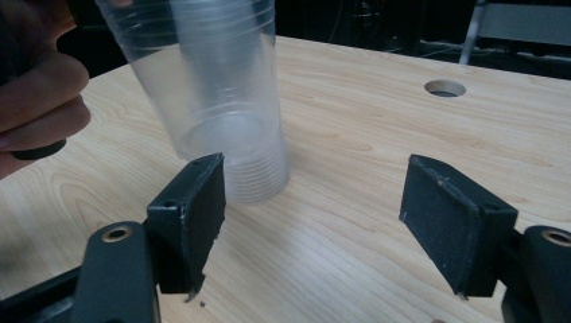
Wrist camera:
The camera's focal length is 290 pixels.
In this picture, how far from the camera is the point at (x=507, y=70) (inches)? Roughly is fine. 64
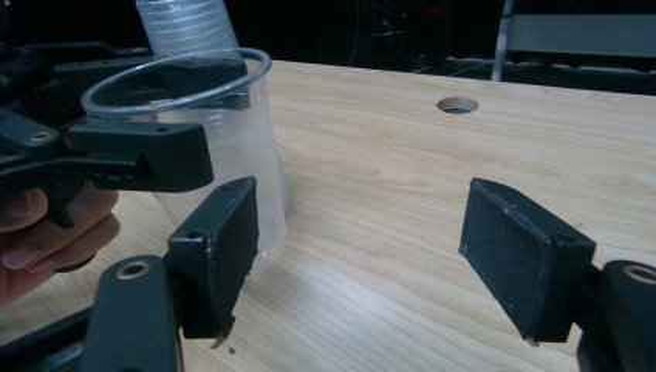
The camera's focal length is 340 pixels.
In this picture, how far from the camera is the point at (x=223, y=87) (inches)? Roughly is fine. 5
